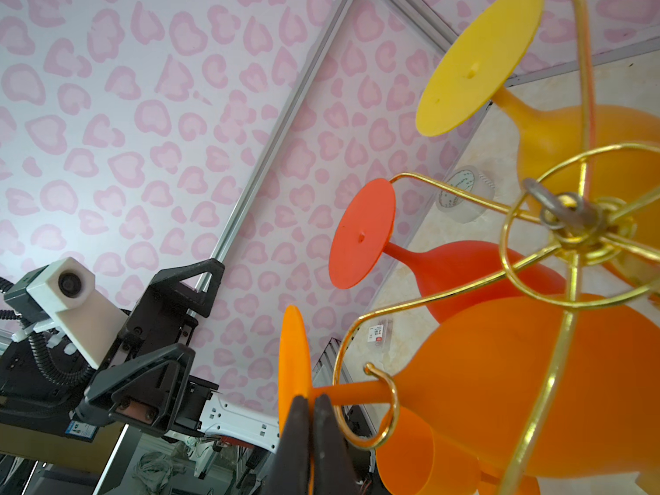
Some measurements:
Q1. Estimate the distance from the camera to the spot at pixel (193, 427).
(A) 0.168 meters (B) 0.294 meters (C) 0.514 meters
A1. C

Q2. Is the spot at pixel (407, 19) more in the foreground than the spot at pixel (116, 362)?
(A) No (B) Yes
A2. A

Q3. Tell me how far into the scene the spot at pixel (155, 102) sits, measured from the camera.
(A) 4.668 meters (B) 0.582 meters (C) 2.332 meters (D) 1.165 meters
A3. B

